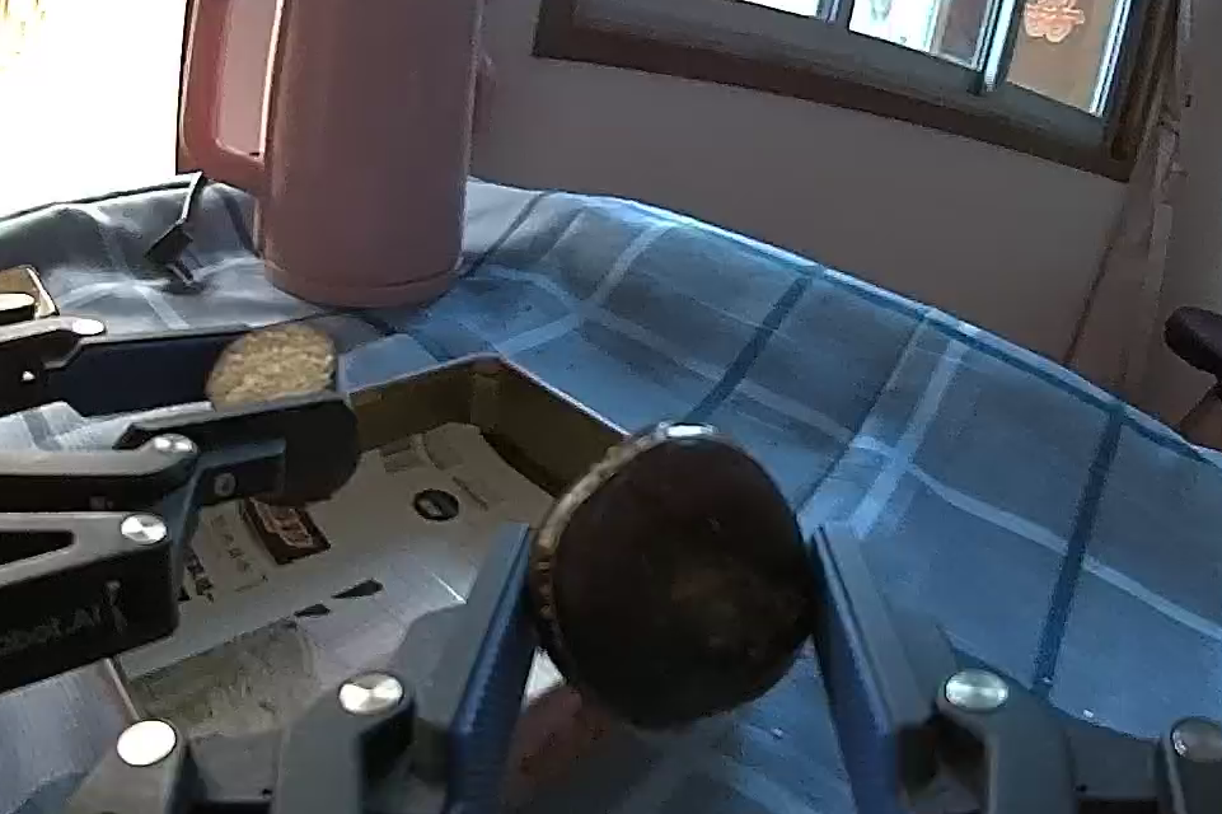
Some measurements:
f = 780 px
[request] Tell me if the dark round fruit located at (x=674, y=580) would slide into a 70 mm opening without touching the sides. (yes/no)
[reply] yes
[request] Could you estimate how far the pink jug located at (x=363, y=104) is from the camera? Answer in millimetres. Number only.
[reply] 407
